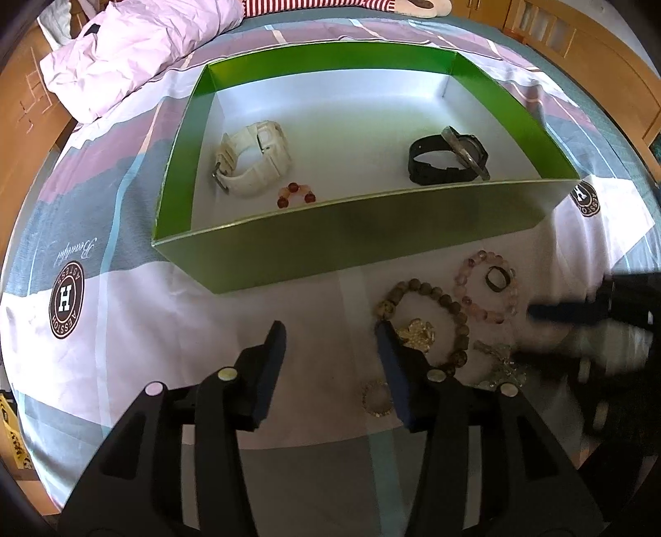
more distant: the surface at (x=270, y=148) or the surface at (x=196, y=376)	the surface at (x=270, y=148)
